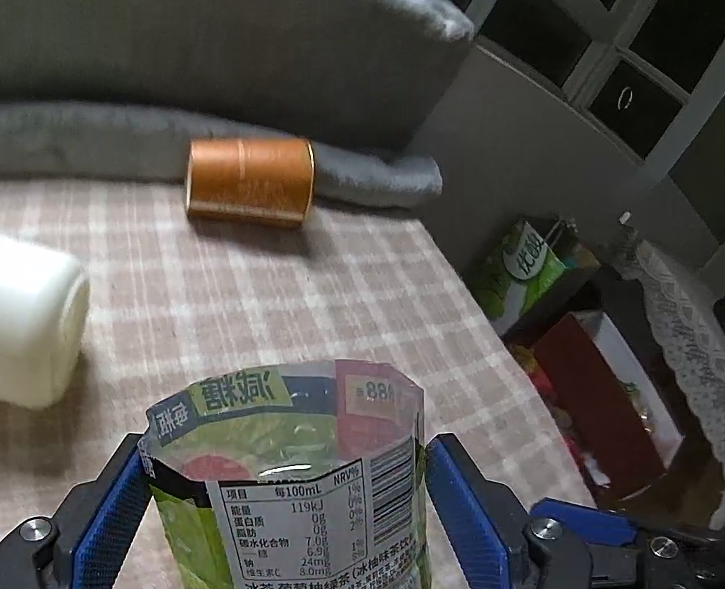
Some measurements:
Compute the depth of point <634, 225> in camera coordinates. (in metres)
0.897 metres.
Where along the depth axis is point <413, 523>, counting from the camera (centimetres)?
9.8 centimetres.
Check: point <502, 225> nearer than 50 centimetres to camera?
No.
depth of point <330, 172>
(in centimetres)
37.1 centimetres.
